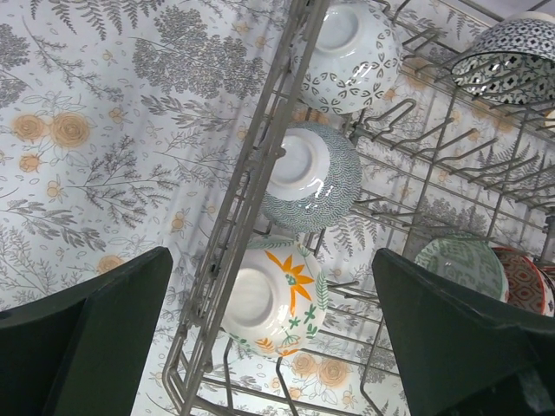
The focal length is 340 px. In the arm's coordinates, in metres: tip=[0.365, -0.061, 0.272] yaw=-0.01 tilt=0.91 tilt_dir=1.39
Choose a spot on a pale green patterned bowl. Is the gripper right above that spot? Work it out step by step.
Pale green patterned bowl: pixel (466, 262)
Spot straight below the gripper: (229, 232)
Gap right in the picture ≈ 0.258 m
Gap up in the picture ≈ -0.032 m
Picture right, in the arm's axes = (cos(yaw), sin(yaw)) = (cos(-0.01), sin(-0.01)) = (1.000, -0.010)
Picture up, in the arm's axes = (-sin(yaw), cos(yaw)) = (0.010, 1.000)
Move = gap right * picture right + gap up * picture up = 0.258 * (1.000, -0.010) + (-0.032) * (0.010, 1.000) = (0.258, -0.035) m
Target = tip + move = (0.365, -0.061) + (0.258, -0.035) = (0.623, -0.096) m
Distance to move = sqrt(0.258^2 + (-0.035)^2) = 0.260 m
Lined up (within 0.02 m)? 0.260 >= 0.02, so no
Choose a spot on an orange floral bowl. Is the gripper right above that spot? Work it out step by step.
Orange floral bowl: pixel (276, 308)
Spot straight below the gripper: (229, 232)
Gap right in the picture ≈ 0.031 m
Gap up in the picture ≈ -0.060 m
Picture right, in the arm's axes = (cos(yaw), sin(yaw)) = (cos(-0.01), sin(-0.01)) = (1.000, -0.010)
Picture up, in the arm's axes = (-sin(yaw), cos(yaw)) = (0.010, 1.000)
Move = gap right * picture right + gap up * picture up = 0.031 * (1.000, -0.010) + (-0.060) * (0.010, 1.000) = (0.030, -0.060) m
Target = tip + move = (0.365, -0.061) + (0.030, -0.060) = (0.395, -0.121) m
Distance to move = sqrt(0.030^2 + (-0.060)^2) = 0.067 m
Lined up (within 0.02 m)? 0.067 >= 0.02, so no
